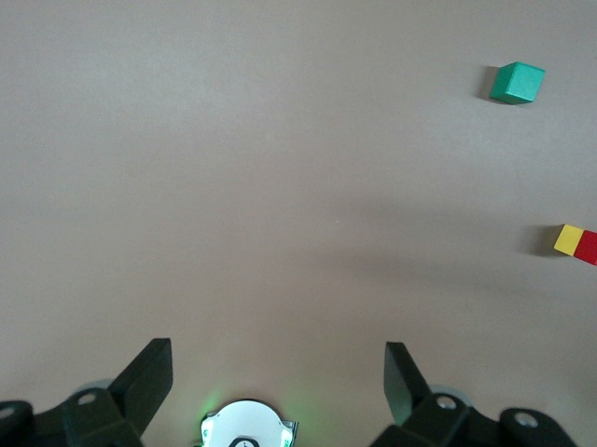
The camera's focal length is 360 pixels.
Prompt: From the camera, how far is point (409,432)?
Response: 8.6 cm from the camera.

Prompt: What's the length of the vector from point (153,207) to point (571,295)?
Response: approx 81.1 cm

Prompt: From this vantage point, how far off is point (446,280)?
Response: About 68.6 cm.

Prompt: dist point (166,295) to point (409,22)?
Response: Estimated: 63.5 cm.

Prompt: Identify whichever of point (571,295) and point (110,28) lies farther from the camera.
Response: I'd go with point (571,295).

